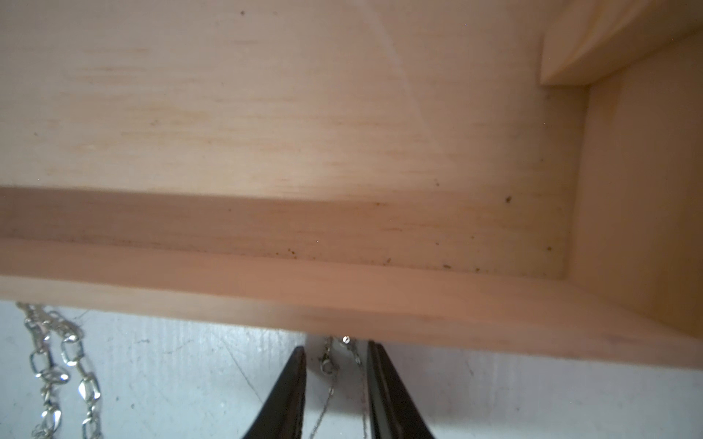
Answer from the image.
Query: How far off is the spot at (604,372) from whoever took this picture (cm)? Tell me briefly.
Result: Seen from the camera, the spot at (604,372) lies at a depth of 8.9 centimetres.
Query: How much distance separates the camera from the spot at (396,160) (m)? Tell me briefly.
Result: Measured from the camera, the spot at (396,160) is 0.086 metres away.
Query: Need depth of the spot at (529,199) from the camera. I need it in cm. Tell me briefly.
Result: Looking through the camera, the spot at (529,199) is about 8.3 centimetres away.
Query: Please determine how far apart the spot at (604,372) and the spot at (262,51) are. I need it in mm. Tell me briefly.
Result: Measured in 3D, the distance from the spot at (604,372) to the spot at (262,51) is 164 millimetres.
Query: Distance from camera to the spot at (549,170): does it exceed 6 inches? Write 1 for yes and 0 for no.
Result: 0
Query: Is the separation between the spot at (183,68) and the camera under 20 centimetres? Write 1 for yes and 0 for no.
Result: 1
